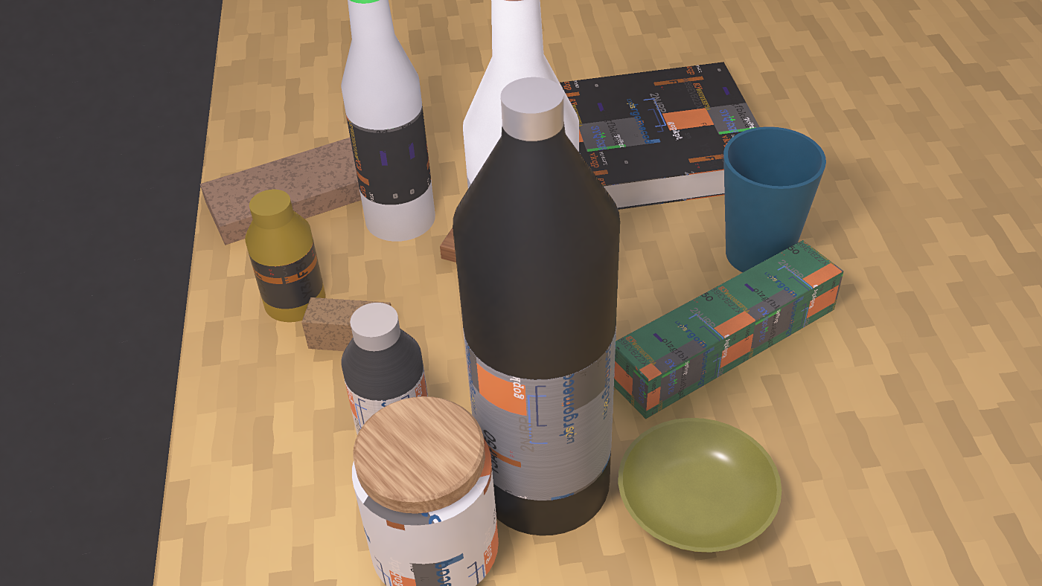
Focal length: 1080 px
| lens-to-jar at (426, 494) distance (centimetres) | 59.6 |
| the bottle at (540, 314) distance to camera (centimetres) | 55.7 |
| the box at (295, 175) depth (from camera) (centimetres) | 94.2 |
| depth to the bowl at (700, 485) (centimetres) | 72.1 |
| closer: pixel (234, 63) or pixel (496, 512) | pixel (496, 512) |
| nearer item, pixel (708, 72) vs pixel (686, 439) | pixel (686, 439) |
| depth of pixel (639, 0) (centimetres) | 117.3 |
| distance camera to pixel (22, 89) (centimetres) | 227.3 |
